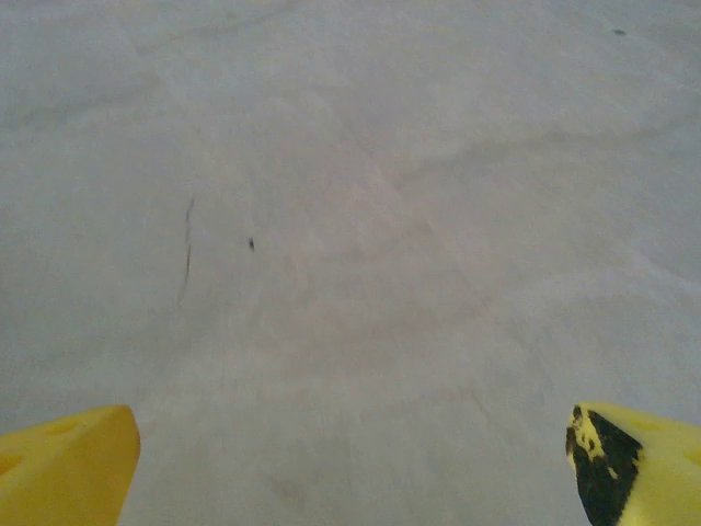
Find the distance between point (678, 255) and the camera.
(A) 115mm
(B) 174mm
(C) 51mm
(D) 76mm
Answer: (B) 174mm
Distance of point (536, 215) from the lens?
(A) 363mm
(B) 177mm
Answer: (B) 177mm
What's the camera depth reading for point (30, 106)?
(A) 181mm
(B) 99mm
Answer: (A) 181mm
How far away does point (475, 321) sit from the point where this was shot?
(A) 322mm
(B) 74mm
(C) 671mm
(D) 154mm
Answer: (D) 154mm
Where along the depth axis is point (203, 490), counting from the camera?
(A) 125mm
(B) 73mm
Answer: (A) 125mm
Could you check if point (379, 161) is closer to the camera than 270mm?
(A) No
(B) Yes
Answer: (B) Yes
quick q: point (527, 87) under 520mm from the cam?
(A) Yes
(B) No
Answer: (A) Yes
